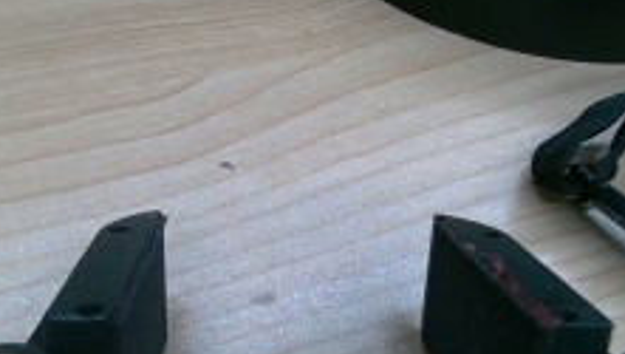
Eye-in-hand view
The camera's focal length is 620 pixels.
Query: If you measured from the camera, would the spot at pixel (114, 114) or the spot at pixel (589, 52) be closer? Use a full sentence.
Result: Comparing how far the spot at pixel (114, 114) and the spot at pixel (589, 52) are from the camera, the nearer is the spot at pixel (114, 114).
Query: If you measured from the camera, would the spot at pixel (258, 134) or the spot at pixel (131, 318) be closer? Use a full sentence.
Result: Comparing how far the spot at pixel (258, 134) and the spot at pixel (131, 318) are from the camera, the nearer is the spot at pixel (131, 318).
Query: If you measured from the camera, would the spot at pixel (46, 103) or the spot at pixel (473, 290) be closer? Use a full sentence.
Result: Comparing how far the spot at pixel (46, 103) and the spot at pixel (473, 290) are from the camera, the nearer is the spot at pixel (473, 290).
